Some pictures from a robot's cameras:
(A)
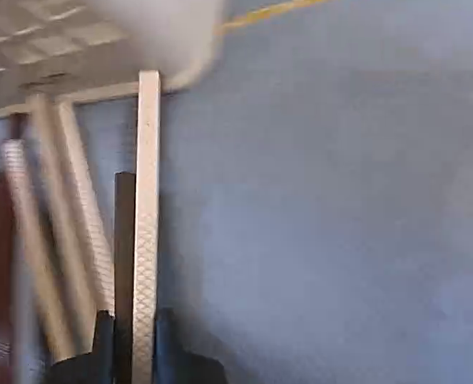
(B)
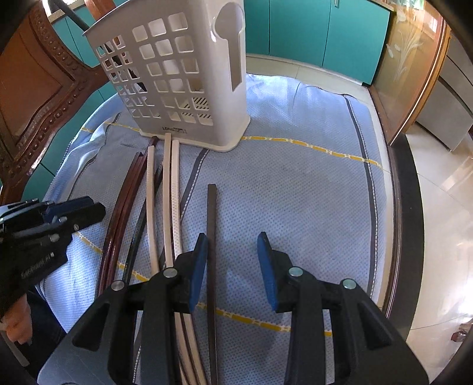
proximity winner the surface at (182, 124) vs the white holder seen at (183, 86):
the white holder seen at (183, 86)
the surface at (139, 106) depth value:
15.4 cm
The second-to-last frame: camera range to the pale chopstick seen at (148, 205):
13.4 cm
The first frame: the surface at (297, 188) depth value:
12.9 cm
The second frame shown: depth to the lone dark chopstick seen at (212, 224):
13.7 cm
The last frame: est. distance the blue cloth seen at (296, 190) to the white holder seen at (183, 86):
12.1 cm
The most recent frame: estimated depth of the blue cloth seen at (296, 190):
14.4 cm
